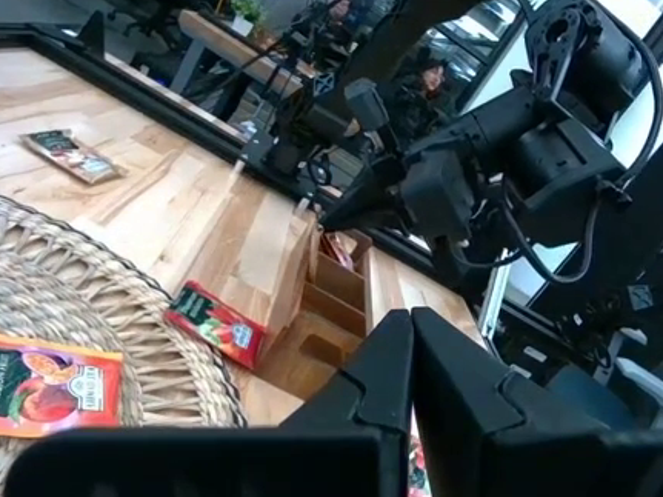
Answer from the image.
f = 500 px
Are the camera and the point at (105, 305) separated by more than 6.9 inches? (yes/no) Yes
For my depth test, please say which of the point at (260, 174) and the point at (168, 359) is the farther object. The point at (260, 174)
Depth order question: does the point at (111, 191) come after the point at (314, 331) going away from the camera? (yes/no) Yes
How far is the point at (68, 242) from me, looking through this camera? About 14.9 inches
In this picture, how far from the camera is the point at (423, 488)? About 14.2 inches
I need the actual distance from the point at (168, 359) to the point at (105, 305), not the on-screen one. About 2.3 inches
